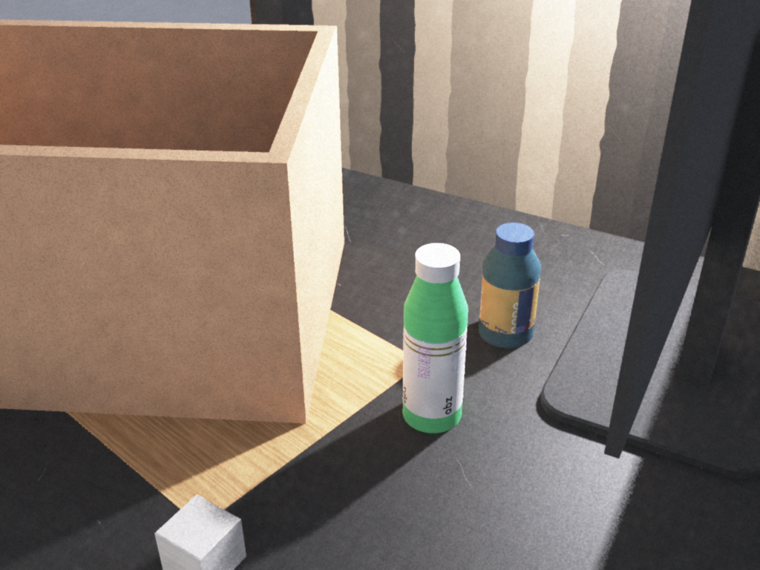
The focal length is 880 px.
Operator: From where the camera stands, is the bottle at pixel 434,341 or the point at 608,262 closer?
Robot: bottle at pixel 434,341
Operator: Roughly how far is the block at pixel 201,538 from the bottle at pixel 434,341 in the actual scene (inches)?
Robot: 7.9
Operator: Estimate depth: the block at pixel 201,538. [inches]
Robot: 21.2
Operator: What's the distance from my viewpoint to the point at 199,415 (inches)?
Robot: 26.6
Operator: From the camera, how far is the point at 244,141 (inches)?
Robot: 32.1
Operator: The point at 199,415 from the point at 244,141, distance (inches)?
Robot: 10.6
